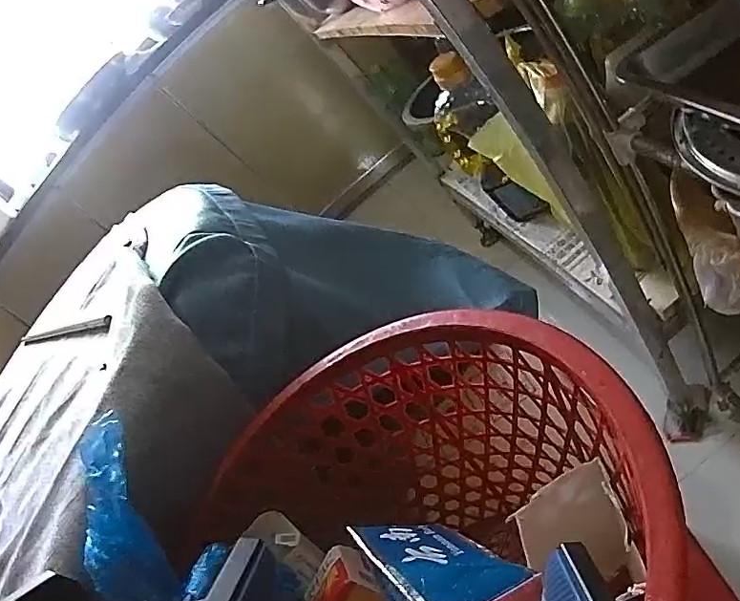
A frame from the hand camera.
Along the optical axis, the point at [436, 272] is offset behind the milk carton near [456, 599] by 320 mm.
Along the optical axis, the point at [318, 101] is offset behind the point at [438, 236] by 216 mm.
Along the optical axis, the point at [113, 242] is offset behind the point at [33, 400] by 204 mm.
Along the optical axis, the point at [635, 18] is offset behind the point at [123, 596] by 444 mm.
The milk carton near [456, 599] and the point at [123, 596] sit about 139 mm from each other.
